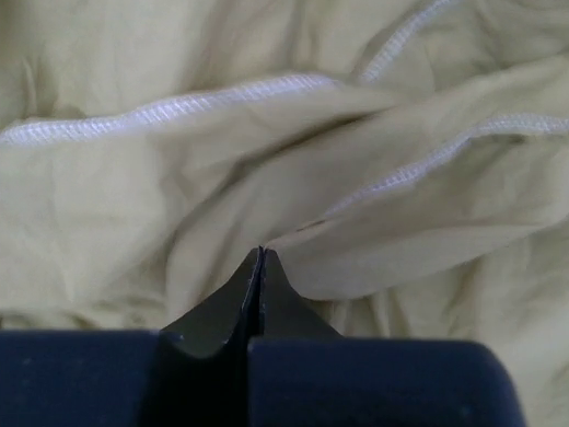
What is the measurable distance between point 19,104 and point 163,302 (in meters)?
0.088

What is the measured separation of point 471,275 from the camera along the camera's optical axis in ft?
0.614

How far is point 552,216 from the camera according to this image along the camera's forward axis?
0.180 meters

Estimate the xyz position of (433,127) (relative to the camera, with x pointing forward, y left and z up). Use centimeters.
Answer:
(16.2, -5.7, 3.3)

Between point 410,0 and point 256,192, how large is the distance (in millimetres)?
91

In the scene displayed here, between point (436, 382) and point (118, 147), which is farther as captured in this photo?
point (118, 147)

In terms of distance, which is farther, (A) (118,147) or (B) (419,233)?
(B) (419,233)

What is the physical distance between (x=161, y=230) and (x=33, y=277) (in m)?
0.046

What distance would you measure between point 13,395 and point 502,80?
181mm

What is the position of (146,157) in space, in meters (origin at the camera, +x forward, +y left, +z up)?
(0.148, 0.048, 0.020)

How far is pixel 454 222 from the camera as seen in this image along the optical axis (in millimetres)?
180

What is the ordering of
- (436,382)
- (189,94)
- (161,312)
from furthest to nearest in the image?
(161,312) > (189,94) > (436,382)

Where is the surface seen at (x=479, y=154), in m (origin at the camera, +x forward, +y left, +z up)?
(0.181, -0.083, 0.025)

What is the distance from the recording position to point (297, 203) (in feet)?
0.543

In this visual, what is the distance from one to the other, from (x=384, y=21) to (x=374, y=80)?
0.070 ft

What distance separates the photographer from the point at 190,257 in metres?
0.162

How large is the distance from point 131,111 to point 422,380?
140mm

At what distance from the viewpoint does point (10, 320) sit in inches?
6.28

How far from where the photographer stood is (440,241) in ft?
0.576

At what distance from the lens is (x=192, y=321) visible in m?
0.085

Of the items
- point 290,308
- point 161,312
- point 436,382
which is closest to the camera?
point 436,382

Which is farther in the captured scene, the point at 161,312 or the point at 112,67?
the point at 161,312

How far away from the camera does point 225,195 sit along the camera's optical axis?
0.164 m
